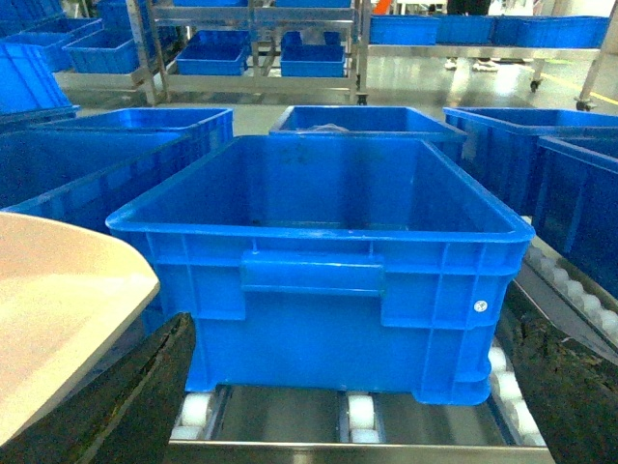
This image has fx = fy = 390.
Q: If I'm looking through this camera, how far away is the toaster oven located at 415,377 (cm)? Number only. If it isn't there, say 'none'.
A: none
Q: How far apart, point to point, are the point at 64,351 and the tray located at 58,309 (cm)? Number only. If it isn't there, say 'none'.
A: 4.8
Q: The large blue crate located at 328,262 and the point at 136,436: distance (cm)? Number only. If it isn't there, say 'none'.
A: 20.1
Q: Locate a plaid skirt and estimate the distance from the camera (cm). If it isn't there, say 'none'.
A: none
Q: Let me know the depth of the point at 364,262. Answer in cm. Number only.
A: 26.9
